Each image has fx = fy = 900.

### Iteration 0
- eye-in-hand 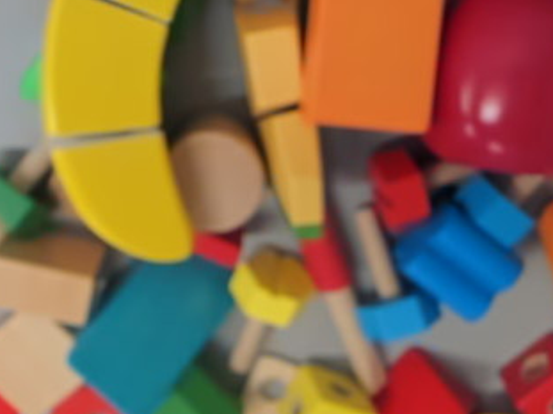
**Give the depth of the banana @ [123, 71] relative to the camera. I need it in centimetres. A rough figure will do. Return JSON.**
{"estimate_cm": 32}


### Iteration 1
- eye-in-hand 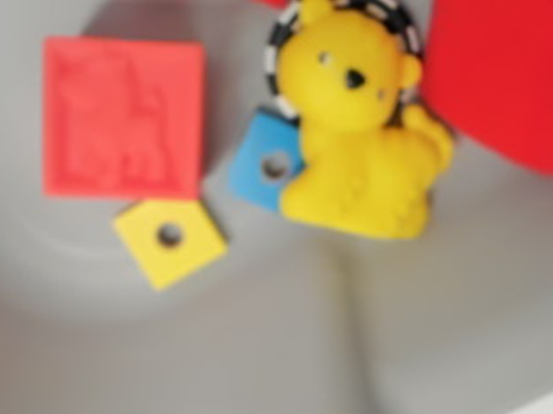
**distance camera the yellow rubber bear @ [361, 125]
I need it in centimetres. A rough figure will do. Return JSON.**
{"estimate_cm": 34}

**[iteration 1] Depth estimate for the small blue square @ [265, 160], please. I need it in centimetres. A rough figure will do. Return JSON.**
{"estimate_cm": 37}

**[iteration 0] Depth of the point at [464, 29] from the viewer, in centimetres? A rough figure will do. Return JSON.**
{"estimate_cm": 33}

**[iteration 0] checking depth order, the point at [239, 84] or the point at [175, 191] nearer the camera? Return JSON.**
{"estimate": "point at [175, 191]"}

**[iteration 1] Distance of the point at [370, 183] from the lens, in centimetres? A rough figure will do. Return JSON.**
{"estimate_cm": 34}

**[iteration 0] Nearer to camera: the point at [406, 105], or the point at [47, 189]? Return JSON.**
{"estimate": "point at [406, 105]"}

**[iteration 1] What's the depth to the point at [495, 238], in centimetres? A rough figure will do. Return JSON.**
{"estimate_cm": 36}

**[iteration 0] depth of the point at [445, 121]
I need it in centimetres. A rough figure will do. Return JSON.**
{"estimate_cm": 34}

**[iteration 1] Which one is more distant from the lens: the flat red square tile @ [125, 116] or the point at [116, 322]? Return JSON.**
{"estimate": "point at [116, 322]"}

